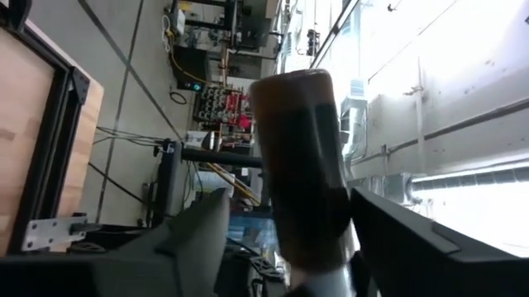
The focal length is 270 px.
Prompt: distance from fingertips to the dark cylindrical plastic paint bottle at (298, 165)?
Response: 2.1 cm, roughly.

